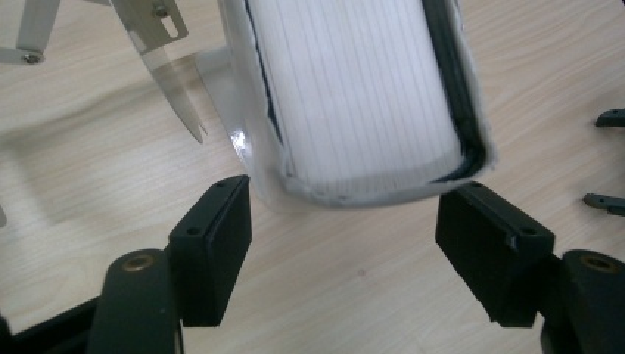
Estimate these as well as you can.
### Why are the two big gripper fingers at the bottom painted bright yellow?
They aren't yellow; they're black.

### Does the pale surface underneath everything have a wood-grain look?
Yes, light wood grain.

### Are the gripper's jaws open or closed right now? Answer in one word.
Open

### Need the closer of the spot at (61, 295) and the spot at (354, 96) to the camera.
The closer one is the spot at (354, 96).

